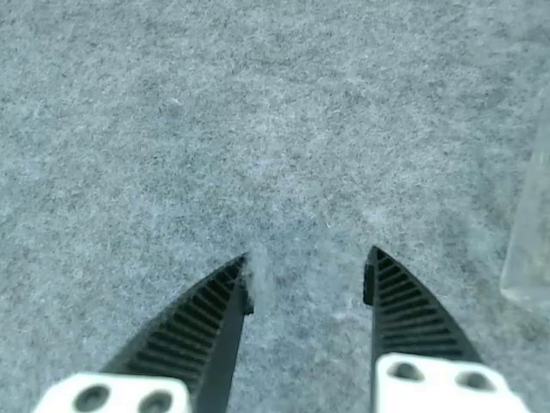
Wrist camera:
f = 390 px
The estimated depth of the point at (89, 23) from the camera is 25 cm.
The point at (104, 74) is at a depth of 23 cm.
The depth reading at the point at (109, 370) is 8 cm.
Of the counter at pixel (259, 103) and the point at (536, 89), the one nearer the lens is the point at (536, 89).
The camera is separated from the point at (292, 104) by 19 cm.
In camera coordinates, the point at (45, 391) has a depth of 17 cm.
